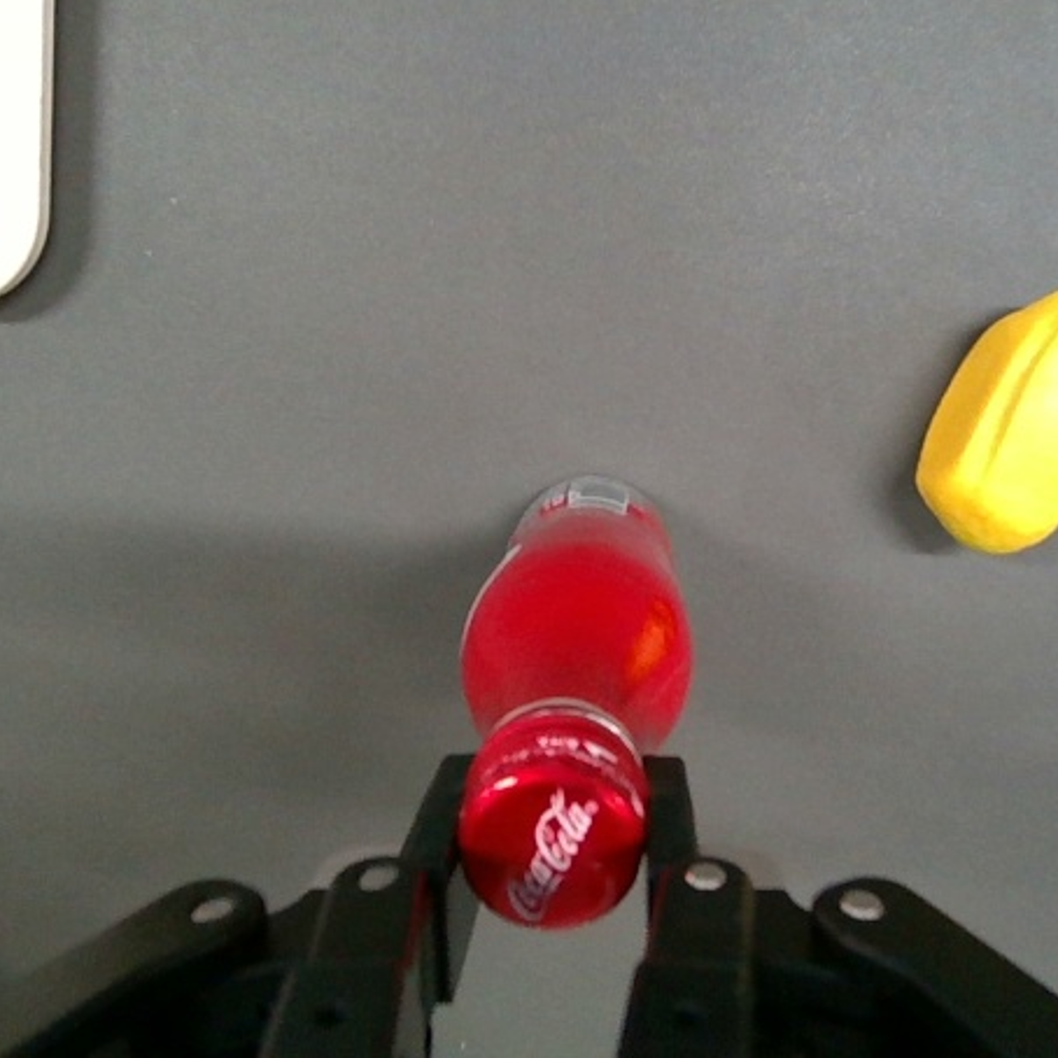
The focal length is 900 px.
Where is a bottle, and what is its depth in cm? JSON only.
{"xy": [579, 632], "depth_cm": 17.6}
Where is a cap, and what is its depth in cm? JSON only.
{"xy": [553, 826], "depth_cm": 12.6}
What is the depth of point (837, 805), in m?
0.328
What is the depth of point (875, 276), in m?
0.293
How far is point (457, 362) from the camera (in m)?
0.298
